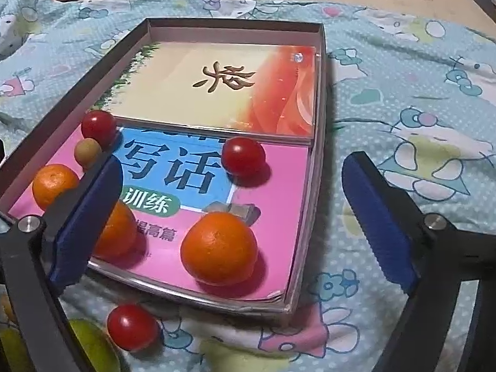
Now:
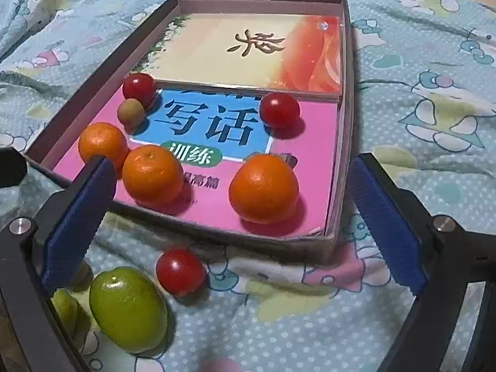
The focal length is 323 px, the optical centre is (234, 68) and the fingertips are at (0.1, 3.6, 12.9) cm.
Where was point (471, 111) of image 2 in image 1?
[456, 154]
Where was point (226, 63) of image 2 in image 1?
[191, 99]
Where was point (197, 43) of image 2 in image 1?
[163, 76]
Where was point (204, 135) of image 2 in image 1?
[163, 180]
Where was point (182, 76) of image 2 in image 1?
[144, 113]
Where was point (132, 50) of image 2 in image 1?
[96, 82]
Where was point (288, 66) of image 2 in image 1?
[256, 104]
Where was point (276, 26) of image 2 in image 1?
[247, 57]
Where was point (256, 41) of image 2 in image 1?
[224, 75]
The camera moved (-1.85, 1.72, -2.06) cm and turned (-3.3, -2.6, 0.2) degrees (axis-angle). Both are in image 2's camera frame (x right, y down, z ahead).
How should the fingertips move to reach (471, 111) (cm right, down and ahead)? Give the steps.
In image 1: (456, 154)
Lens distortion: too large to triangulate
Depth by eye ≈ 20.8 cm
Right of the camera ≈ 19.1 cm
Down from the camera ≈ 3.5 cm
Offset = (right, down, depth) − fingertips = (19.1, 3.5, 20.8) − (0.1, 3.6, 12.9) = (19.0, -0.1, 7.9) cm
Between the fingers? no
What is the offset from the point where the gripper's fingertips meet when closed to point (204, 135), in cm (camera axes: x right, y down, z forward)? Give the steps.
In image 1: (163, 180)
Lens distortion: too large to triangulate
Depth by eye ≈ 25.1 cm
Right of the camera = (x − centre x) × depth ÷ focal length = (204 − 234) × 25.1 ÷ 323 = -2.3 cm
Down from the camera = (y − centre y) × depth ÷ focal length = (135 − 68) × 25.1 ÷ 323 = 5.2 cm
Offset = (right, down, depth) − fingertips = (-2.3, 5.2, 25.1) − (0.1, 3.6, 12.9) = (-2.4, 1.6, 12.2) cm
Between the fingers? no
